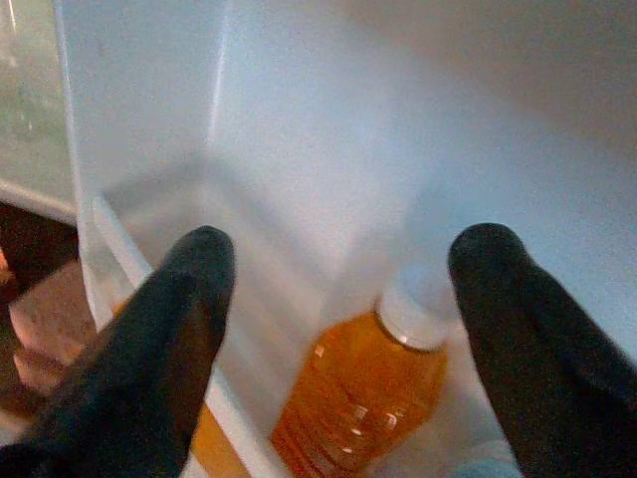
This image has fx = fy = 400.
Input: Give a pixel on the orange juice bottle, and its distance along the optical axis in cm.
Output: column 363, row 392, 15.6 centimetres
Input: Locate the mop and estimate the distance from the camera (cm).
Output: This image doesn't seem to have a mop in it.
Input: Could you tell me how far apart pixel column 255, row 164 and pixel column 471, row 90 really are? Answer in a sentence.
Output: It's about 14.2 centimetres.
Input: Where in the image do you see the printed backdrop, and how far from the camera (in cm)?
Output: I don't see any printed backdrop in this image.
